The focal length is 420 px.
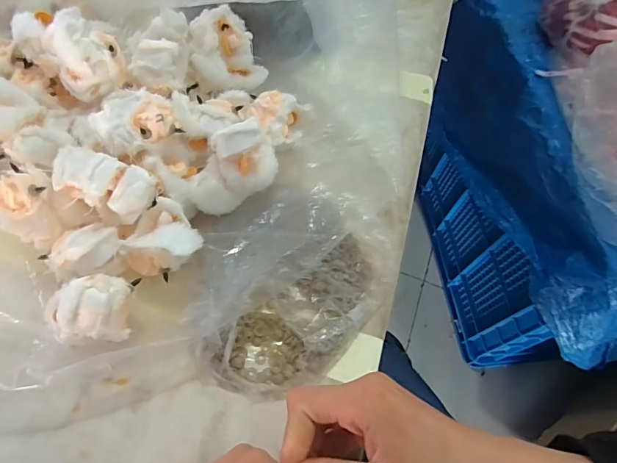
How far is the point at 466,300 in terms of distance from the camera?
1.045 meters

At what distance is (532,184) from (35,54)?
75.9 cm

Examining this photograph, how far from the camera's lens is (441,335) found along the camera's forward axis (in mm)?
1091

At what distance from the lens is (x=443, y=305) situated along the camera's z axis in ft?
3.664

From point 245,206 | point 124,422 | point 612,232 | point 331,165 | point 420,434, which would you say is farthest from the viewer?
point 612,232

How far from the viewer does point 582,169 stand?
0.650 m

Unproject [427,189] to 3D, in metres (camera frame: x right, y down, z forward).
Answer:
(0.349, -0.121, 1.237)

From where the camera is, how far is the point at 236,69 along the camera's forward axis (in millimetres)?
416

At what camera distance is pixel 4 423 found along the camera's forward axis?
11.60 inches

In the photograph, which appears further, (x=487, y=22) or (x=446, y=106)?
(x=446, y=106)

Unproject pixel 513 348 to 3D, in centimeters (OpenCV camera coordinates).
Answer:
(46.0, 26.3, 94.8)

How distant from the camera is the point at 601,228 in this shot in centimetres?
63.8

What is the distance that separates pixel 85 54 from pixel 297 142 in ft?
0.602

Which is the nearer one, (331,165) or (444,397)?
(331,165)

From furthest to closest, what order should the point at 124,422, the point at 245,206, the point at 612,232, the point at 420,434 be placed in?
the point at 612,232 → the point at 245,206 → the point at 124,422 → the point at 420,434

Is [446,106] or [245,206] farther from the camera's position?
[446,106]

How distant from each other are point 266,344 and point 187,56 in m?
0.265

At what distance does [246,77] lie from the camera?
0.418 meters

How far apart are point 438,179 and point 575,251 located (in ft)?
1.778

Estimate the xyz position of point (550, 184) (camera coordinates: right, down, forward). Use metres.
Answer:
(0.412, -0.081, 0.720)

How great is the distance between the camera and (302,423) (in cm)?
24.9

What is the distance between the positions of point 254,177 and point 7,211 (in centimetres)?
17.7

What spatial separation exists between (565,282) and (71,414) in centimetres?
69.0
